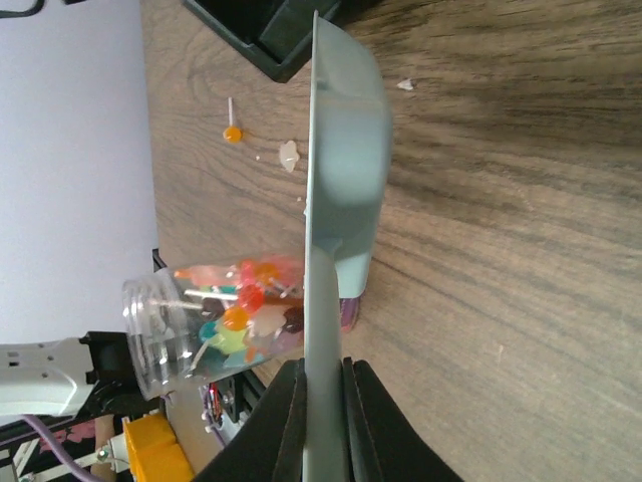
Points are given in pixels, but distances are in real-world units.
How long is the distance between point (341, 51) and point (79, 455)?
5.409ft

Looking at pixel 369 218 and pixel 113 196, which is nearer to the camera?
pixel 369 218

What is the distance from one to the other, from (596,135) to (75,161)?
695mm

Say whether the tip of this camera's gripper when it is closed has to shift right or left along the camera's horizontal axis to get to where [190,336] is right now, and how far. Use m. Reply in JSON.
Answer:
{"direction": "left", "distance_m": 0.067}

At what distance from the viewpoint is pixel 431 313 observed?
0.631 feet

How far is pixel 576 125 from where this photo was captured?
0.129 meters

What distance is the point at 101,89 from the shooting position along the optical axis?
0.612m

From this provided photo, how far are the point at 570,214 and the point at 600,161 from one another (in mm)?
19

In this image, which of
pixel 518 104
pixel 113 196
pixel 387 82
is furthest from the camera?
pixel 113 196

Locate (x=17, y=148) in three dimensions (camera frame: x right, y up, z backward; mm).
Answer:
(-447, 137, -573)

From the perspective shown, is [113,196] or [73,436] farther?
[73,436]

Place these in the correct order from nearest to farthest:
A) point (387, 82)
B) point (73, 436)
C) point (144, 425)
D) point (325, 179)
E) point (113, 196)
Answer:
point (325, 179)
point (387, 82)
point (113, 196)
point (144, 425)
point (73, 436)

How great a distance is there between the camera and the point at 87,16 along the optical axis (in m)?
0.577

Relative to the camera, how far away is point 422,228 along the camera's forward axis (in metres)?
0.190

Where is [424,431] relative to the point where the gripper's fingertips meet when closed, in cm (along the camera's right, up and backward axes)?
(5.5, -6.7, -11.3)

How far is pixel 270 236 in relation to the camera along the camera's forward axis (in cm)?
32.4

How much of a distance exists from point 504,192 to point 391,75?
3.24 inches

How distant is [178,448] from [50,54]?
71.2 cm

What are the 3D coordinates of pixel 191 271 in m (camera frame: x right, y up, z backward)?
(-0.071, -0.017, -0.216)

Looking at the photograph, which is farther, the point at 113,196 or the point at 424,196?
the point at 113,196

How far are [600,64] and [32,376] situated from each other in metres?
0.460

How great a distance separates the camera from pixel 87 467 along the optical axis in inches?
50.45

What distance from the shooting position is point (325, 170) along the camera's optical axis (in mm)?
107

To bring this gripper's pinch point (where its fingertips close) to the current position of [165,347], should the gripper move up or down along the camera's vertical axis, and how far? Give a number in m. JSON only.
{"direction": "down", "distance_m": 0.019}

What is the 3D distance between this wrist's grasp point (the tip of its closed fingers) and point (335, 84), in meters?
0.080

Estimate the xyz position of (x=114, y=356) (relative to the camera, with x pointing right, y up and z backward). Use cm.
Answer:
(-22.0, -12.5, -41.8)

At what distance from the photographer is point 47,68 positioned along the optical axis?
56.7 centimetres
